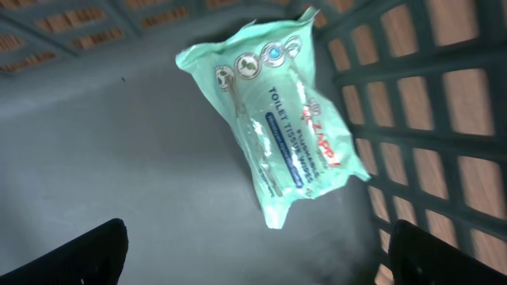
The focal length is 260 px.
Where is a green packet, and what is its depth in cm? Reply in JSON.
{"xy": [252, 70], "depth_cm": 14.2}
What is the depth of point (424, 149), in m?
0.123
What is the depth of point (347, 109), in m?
0.163
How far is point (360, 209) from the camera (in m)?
0.195
